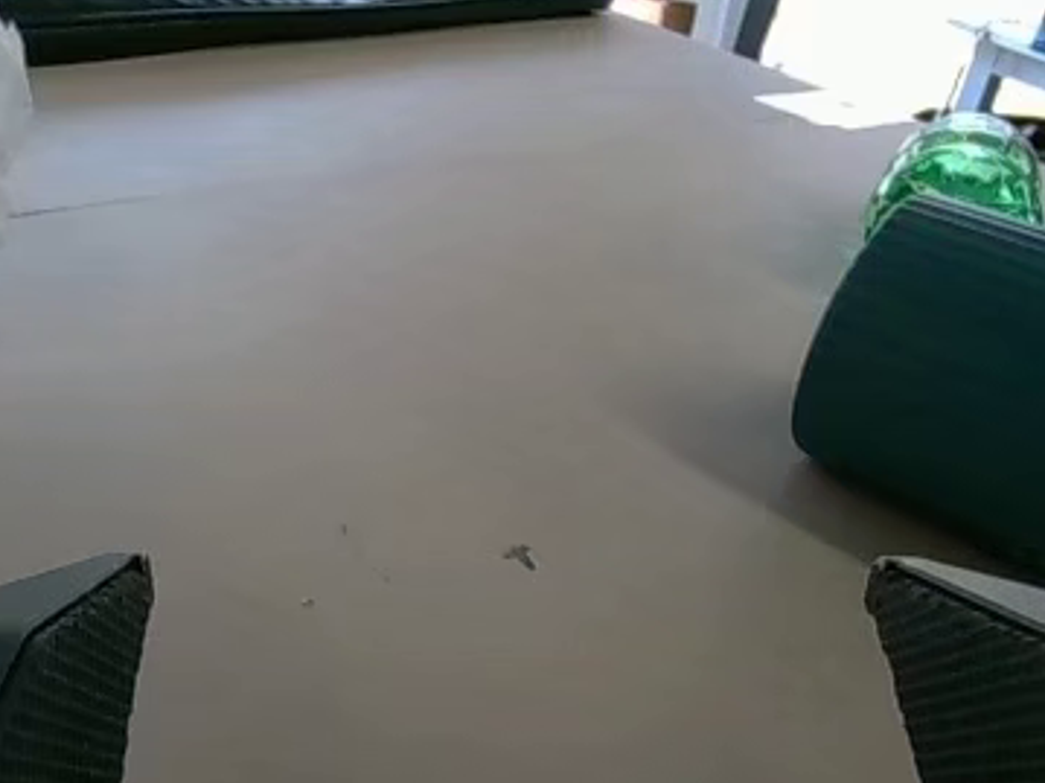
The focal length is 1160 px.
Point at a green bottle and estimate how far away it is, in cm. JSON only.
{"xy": [970, 161], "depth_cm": 39.2}
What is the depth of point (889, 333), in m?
0.252
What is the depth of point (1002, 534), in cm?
25.0
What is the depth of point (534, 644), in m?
0.205
